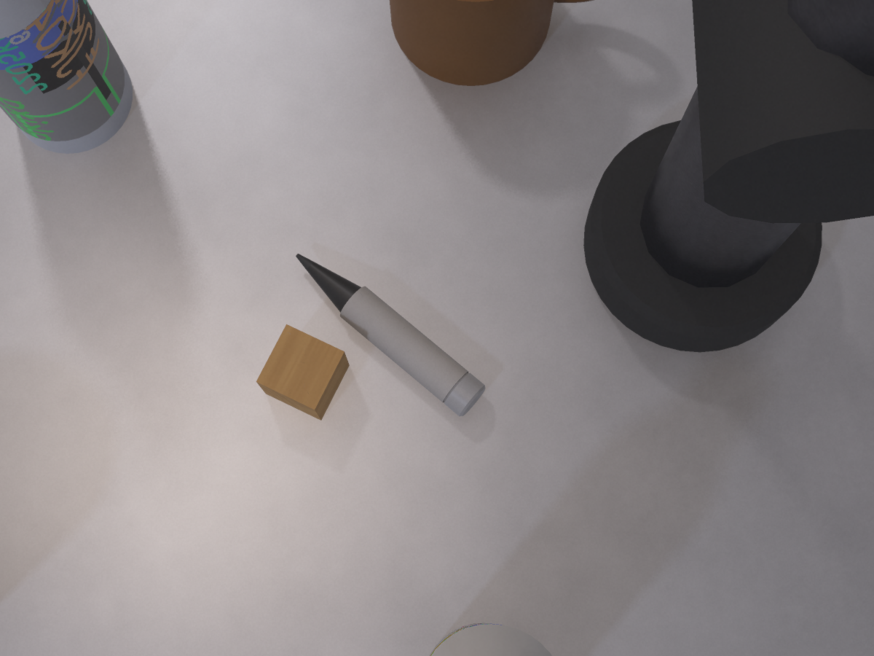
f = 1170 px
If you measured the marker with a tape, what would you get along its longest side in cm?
Around 10.7 cm, longest side.
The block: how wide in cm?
3.3 cm
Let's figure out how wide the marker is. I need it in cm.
I'd put it at 1.8 cm.
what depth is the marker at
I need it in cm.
I'd estimate 51.6 cm.
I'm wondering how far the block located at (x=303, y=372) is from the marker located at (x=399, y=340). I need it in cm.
They're about 4.5 cm apart.
